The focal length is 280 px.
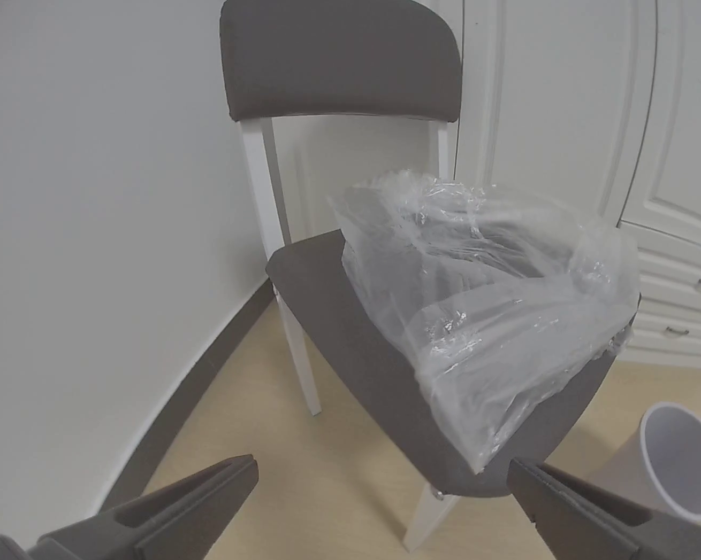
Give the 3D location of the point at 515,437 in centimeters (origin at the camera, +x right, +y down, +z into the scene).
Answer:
(8.8, 8.3, 11.8)

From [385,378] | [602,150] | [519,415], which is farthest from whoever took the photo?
[602,150]

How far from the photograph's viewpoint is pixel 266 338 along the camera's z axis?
2.865 ft

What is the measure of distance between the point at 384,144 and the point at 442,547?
2.584 ft

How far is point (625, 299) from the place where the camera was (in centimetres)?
17.5

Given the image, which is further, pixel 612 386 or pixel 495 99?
pixel 612 386

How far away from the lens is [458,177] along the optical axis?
54.8 centimetres

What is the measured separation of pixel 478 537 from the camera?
0.335 metres

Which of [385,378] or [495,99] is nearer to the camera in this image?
[385,378]

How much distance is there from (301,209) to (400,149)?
0.274 m

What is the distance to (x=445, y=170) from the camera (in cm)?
50.7

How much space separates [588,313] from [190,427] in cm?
80.9

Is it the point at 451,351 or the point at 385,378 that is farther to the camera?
the point at 385,378

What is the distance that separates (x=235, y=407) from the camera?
64.6 centimetres

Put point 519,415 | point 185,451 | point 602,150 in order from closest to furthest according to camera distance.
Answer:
point 519,415
point 602,150
point 185,451

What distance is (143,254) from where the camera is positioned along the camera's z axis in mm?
529

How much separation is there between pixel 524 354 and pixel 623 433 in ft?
2.537

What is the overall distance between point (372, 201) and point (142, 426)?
66.5 centimetres

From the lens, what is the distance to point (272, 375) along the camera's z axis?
733 millimetres

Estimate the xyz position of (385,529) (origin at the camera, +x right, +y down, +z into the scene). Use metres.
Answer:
(0.053, 0.451, 0.376)

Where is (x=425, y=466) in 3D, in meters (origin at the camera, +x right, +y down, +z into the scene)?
(0.039, 0.100, 0.124)

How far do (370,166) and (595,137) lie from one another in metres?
0.477

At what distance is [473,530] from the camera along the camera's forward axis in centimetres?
34.8
